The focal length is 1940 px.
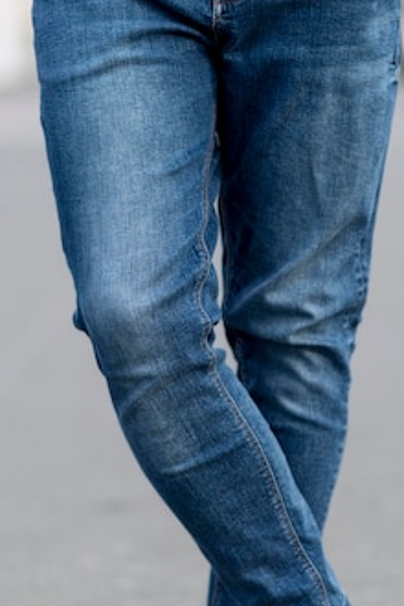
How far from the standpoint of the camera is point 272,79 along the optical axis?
2.36 meters

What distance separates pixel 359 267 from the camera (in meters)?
2.49

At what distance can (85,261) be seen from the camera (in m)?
2.27

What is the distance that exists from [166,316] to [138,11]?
1.19 feet

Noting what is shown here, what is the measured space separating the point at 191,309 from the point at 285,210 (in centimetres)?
20

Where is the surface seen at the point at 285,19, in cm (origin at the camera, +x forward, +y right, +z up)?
(233, 10, 34)

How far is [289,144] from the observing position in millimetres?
2372

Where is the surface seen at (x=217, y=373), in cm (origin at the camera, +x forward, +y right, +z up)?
(231, 2, -8)

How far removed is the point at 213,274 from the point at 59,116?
0.27 meters

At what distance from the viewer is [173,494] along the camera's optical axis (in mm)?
2332

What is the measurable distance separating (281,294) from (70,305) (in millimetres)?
5754

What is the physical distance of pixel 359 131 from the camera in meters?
2.39

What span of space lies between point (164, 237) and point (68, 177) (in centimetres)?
14

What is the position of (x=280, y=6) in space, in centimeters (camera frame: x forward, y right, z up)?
(232, 9, 36)

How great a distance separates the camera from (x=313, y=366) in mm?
2481

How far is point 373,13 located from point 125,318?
1.61 feet

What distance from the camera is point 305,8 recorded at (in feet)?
7.64

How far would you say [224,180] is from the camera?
8.06 ft
